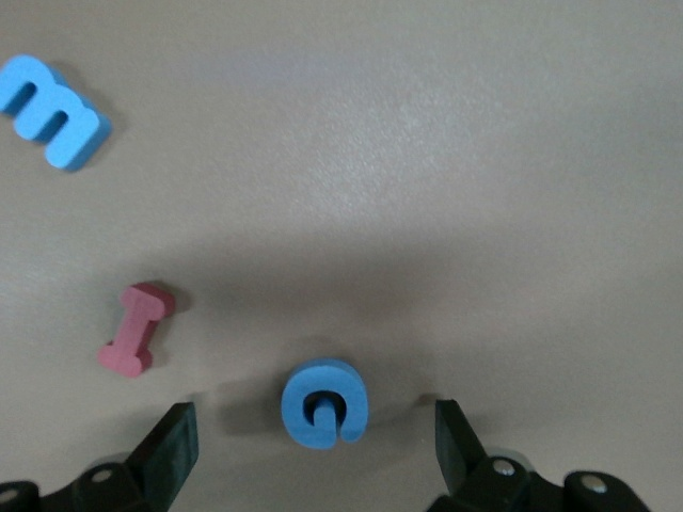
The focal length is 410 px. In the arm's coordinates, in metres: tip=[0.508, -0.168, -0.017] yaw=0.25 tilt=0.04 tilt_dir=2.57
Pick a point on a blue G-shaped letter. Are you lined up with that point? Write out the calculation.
Blue G-shaped letter: pixel (323, 402)
Spot straight below the gripper: (316, 407)
Gap right in the image ≈ 0.004 m
Gap up in the image ≈ 0.007 m
Image right, in the arm's axes = (cos(yaw), sin(yaw)) = (cos(0.25), sin(0.25)) = (0.969, 0.247)
Image up, in the arm's axes = (-sin(yaw), cos(yaw)) = (-0.247, 0.969)
Move = gap right × image right + gap up × image up = 0.004 × (0.969, 0.247) + 0.007 × (-0.247, 0.969) = (0.002, 0.008) m
New position = tip + move = (0.508, -0.168) + (0.002, 0.008) = (0.510, -0.160) m
Distance to move = √(0.002² + 0.008²) = 0.008 m
Lined up (within 0.02 m)? 0.008 < 0.02, so yes
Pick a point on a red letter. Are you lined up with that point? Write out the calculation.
Red letter: pixel (136, 330)
Spot straight below the gripper: (316, 407)
Gap right in the image ≈ -0.061 m
Gap up in the image ≈ 0.036 m
Image right, in the arm's axes = (cos(yaw), sin(yaw)) = (cos(0.25), sin(0.25)) = (0.969, 0.247)
Image up, in the arm's axes = (-sin(yaw), cos(yaw)) = (-0.247, 0.969)
Move = gap right × image right + gap up × image up = -0.061 × (0.969, 0.247) + 0.036 × (-0.247, 0.969) = (-0.068, 0.020) m
New position = tip + move = (0.508, -0.168) + (-0.068, 0.020) = (0.440, -0.148) m
Distance to move = √((-0.068)² + 0.020²) = 0.071 m
Lined up (within 0.02 m)? 0.071 ≥ 0.02, so no
